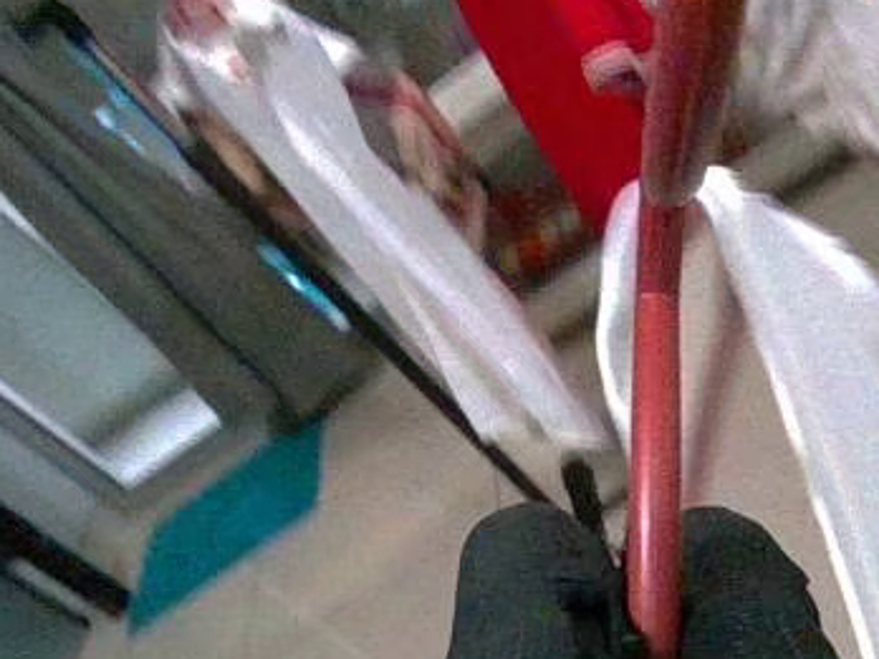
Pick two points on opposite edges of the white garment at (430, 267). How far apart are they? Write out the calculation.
Actual size ≈ 55.0 cm
Edges: (215, 36), (597, 446)
Size in pixels = √((597 - 215)² + (446 - 36)²) = 560 px
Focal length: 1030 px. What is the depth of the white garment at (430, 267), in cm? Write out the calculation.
Depth = focal length · actual size / size in pixels = 1030 · 55.0 / 560 = 101.2 cm
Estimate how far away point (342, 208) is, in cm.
105.0
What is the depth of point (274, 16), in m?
0.85
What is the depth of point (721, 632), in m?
0.07
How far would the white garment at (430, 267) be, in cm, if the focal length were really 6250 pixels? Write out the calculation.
Depth = focal length · actual size / size in pixels = 6250 · 55.0 / 560 = 613.8 cm
